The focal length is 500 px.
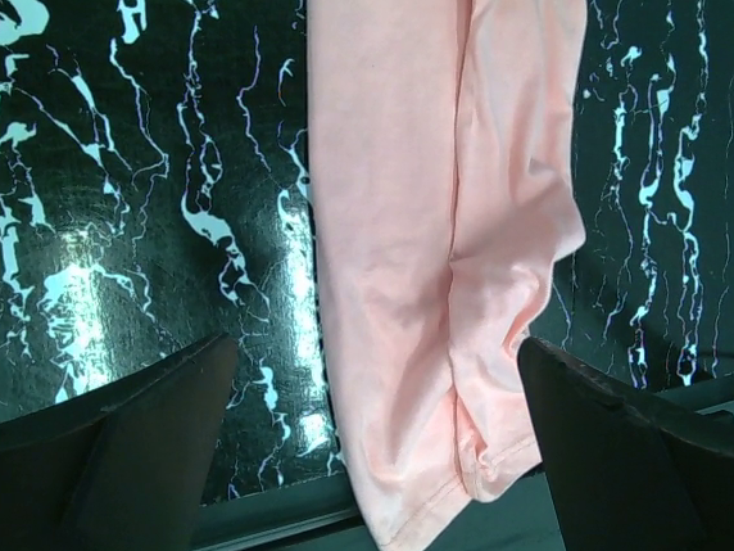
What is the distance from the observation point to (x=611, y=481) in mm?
89

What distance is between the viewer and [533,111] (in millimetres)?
354

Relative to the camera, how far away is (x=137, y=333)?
0.290 metres

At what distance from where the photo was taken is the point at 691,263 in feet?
1.418

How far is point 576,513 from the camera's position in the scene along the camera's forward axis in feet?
0.341

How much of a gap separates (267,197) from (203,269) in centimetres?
5.7

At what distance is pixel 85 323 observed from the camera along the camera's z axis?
0.280m

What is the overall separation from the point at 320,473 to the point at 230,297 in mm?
136

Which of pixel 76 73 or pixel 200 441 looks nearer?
pixel 200 441

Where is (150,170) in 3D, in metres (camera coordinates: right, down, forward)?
(-0.120, -0.058, 0.281)

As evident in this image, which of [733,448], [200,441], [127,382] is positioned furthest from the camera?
[200,441]

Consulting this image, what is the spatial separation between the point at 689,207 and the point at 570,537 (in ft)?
1.346

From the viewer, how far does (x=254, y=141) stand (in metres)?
0.297

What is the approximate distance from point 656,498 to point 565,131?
0.336 m

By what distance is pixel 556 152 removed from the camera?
1.189 feet

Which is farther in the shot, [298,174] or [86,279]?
[298,174]

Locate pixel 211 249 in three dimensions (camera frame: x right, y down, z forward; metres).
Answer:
(-0.091, -0.015, 0.297)

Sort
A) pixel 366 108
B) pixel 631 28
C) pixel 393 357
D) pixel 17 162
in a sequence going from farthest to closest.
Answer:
pixel 631 28
pixel 393 357
pixel 366 108
pixel 17 162

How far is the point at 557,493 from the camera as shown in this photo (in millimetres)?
116

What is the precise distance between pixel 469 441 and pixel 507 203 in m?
0.175

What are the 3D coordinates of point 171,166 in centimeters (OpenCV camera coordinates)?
(-11.0, -6.1, 28.4)

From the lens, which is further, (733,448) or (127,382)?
(127,382)

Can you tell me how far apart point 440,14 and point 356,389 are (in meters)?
0.250
